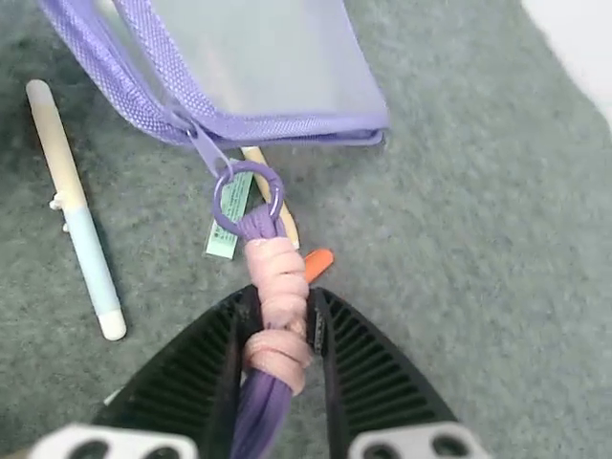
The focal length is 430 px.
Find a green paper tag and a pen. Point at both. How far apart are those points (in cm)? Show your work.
Green paper tag: pixel (223, 243), depth: about 24.6 cm
Pen: pixel (77, 211), depth: about 22.4 cm
Offset across the image: about 7.2 cm
Depth offset = 24.6 - 22.4 = 2.2 cm
Distance = sqrt(offset across the image^2 + depth offset^2) = sqrt(7.2^2 + 2.2^2) = 7.5 cm
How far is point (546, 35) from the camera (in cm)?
43.1
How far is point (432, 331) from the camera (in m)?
0.313
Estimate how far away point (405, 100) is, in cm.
34.2
